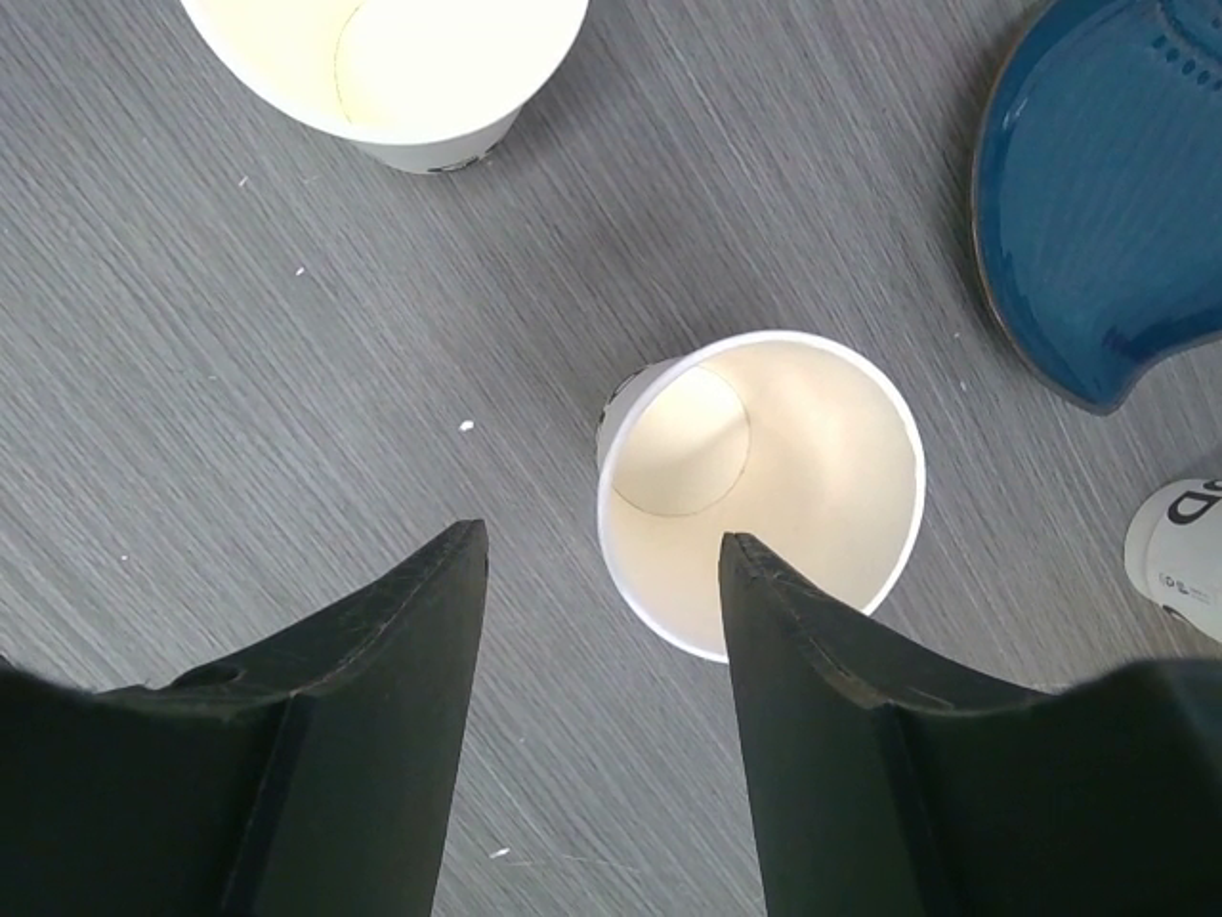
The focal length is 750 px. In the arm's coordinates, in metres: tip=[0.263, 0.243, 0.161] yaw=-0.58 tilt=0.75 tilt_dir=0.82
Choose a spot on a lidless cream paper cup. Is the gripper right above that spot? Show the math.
Lidless cream paper cup: pixel (764, 488)
Going straight down, the gripper lands at: (546, 451)
Error right in the image ≈ 0.080 m
Error up in the image ≈ -0.011 m
Image right, in the arm's axes = (cos(yaw), sin(yaw)) = (cos(-0.58), sin(-0.58)) = (0.836, -0.548)
Image up, in the arm's axes = (-sin(yaw), cos(yaw)) = (0.548, 0.836)
Move = error right · image right + error up · image up = 0.080 · (0.836, -0.548) + (-0.011) · (0.548, 0.836) = (0.061, -0.053) m
Target = tip + move = (0.263, 0.243) + (0.061, -0.053) = (0.324, 0.190) m
Distance to move = √(0.061² + (-0.053)²) = 0.081 m
Lined up (within 0.02 m)? 0.081 ≥ 0.02, so no
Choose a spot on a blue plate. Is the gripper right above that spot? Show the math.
Blue plate: pixel (1108, 191)
Going straight down, the gripper lands at: (546, 451)
Error right in the image ≈ 0.223 m
Error up in the image ≈ 0.104 m
Image right, in the arm's axes = (cos(yaw), sin(yaw)) = (cos(-0.58), sin(-0.58)) = (0.836, -0.548)
Image up, in the arm's axes = (-sin(yaw), cos(yaw)) = (0.548, 0.836)
Move = error right · image right + error up · image up = 0.223 · (0.836, -0.548) + 0.104 · (0.548, 0.836) = (0.243, -0.035) m
Target = tip + move = (0.263, 0.243) + (0.243, -0.035) = (0.506, 0.208) m
Distance to move = √(0.243² + (-0.035)²) = 0.246 m
Lined up (within 0.02 m)? 0.246 ≥ 0.02, so no
